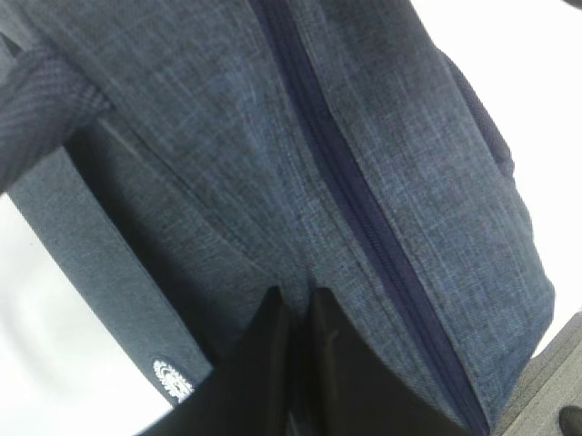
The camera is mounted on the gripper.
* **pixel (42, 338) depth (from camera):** 23.5cm
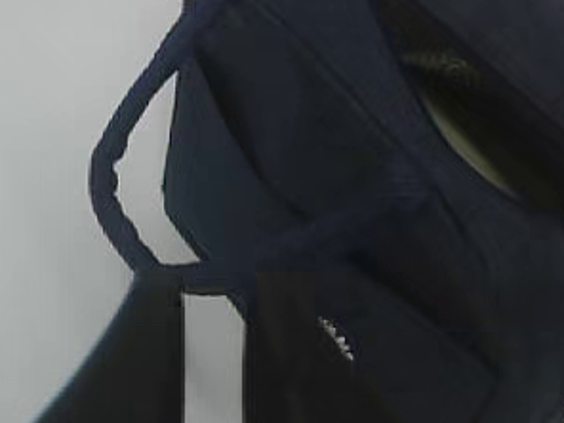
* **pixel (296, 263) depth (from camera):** 31.3cm
